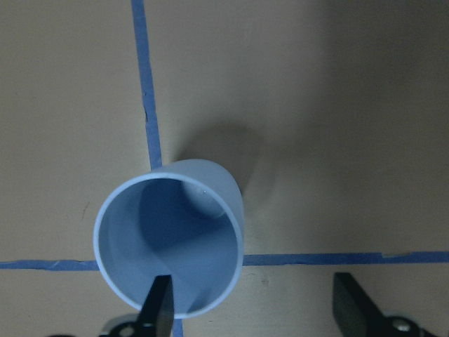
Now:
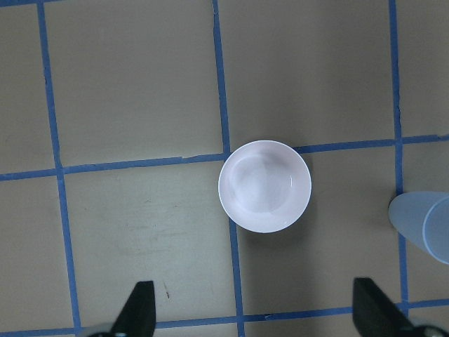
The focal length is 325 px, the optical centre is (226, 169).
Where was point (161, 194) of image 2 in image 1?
hidden
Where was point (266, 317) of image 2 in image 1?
out of view
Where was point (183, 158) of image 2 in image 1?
[384, 255]
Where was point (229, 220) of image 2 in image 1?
out of view
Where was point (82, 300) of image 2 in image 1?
out of view
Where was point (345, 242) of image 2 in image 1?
out of view
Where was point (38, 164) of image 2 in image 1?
hidden
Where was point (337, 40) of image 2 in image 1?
out of view
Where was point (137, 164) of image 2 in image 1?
[301, 261]
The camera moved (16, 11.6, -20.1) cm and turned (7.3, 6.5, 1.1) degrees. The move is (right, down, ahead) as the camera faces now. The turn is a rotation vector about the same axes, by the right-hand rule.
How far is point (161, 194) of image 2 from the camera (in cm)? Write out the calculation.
Match in image 1: hidden, so can't triangulate
Depth ≈ 46.7 cm
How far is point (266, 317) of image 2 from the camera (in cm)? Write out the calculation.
Match in image 1: out of view, so can't triangulate
Depth ≈ 47.7 cm
